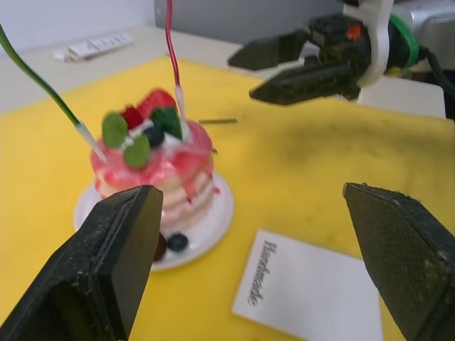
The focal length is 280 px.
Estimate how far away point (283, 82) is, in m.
0.203
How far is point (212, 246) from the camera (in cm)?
19.5
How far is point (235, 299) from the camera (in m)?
0.175
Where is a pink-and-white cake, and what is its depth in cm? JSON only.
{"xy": [175, 165], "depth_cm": 17.4}
